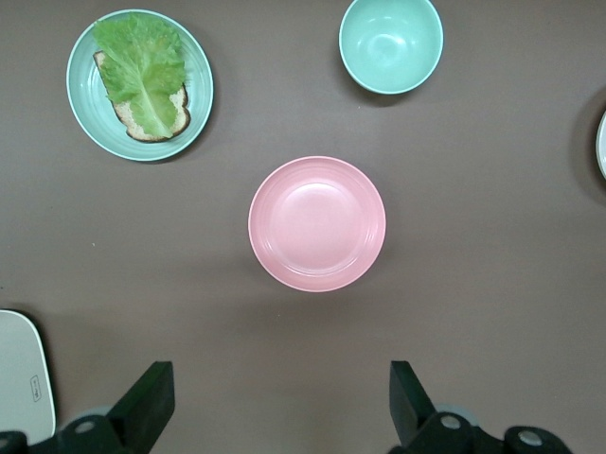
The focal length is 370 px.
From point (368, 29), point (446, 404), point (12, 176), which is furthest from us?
point (446, 404)

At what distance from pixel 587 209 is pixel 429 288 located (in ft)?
0.882

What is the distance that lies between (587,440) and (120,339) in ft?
2.578

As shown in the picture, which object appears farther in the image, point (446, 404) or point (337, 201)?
point (446, 404)

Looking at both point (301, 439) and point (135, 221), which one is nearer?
point (135, 221)

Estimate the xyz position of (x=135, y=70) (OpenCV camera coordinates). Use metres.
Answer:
(-0.228, -0.215, 0.487)

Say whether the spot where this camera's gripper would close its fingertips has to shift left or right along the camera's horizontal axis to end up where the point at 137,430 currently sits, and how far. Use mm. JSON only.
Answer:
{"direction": "left", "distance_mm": 45}

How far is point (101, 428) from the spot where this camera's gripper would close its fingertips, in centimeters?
7.8

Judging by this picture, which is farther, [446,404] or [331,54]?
[446,404]

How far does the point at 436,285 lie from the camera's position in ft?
1.876

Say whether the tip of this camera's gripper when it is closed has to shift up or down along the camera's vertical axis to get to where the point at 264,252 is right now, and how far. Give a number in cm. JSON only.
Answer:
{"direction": "up", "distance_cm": 3.1}

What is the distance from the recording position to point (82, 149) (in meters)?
0.535

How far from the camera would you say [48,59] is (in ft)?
1.697

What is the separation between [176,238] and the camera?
55.6cm

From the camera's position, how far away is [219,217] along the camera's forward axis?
0.554 m

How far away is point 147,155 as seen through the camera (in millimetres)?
523

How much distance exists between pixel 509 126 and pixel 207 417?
25.84 inches

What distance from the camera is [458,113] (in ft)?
1.757

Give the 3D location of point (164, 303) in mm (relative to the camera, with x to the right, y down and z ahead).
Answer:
(-221, 112, 570)

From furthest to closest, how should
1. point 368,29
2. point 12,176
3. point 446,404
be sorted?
point 446,404
point 12,176
point 368,29

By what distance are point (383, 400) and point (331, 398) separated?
8.4cm

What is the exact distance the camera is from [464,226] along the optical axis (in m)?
0.559

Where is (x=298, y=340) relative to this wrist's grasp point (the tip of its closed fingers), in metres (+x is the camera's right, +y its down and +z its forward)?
(-0.001, 0.111, 0.418)

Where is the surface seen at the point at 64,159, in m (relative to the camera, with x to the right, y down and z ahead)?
(-0.356, -0.106, 0.537)

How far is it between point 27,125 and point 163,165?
202 mm

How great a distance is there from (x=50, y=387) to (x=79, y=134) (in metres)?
0.395

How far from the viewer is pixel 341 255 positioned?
22.03 inches
